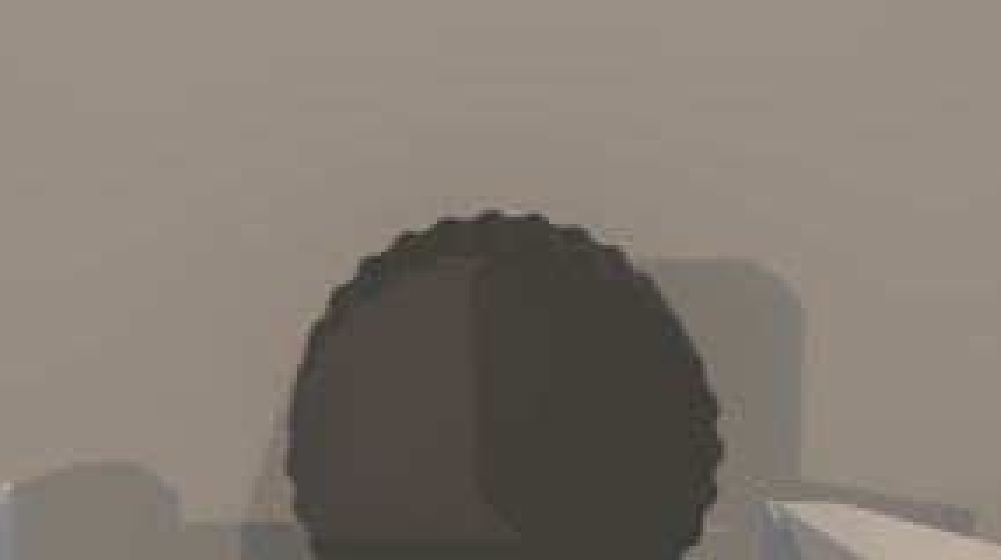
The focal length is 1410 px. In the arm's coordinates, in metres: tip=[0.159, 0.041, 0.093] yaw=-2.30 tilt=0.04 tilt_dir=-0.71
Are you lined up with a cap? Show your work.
Cap: pixel (502, 435)
Going straight down, the gripper lands at: (391, 441)
Error right in the image ≈ 0.014 m
Error up in the image ≈ 0.001 m
Image right, in the arm's axes = (cos(yaw), sin(yaw)) = (cos(-2.30), sin(-2.30)) = (-0.666, -0.746)
Image up, in the arm's axes = (-sin(yaw), cos(yaw)) = (0.746, -0.666)
Move = error right × image right + error up × image up = 0.014 × (-0.666, -0.746) + 0.001 × (0.746, -0.666) = (-0.009, -0.011) m
New position = tip + move = (0.159, 0.041) + (-0.009, -0.011) = (0.150, 0.030) m
Length of the move = √((-0.009)² + (-0.011)²) = 0.014 m
Lined up (within 0.02 m)? 0.014 < 0.02, so yes
